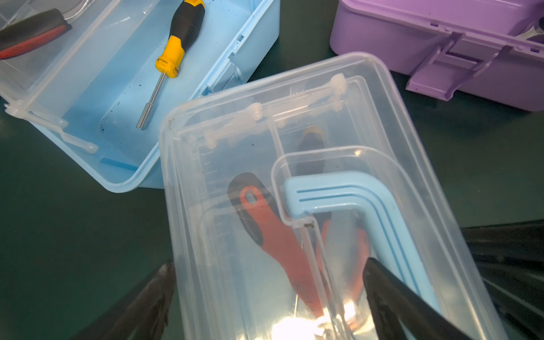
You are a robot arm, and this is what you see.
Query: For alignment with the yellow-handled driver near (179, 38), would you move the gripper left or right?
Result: Left
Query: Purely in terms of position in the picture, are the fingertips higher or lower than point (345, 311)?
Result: Higher
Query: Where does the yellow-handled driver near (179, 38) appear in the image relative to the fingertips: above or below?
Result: Above
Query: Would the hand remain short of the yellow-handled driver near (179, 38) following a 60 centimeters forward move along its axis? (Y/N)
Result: N
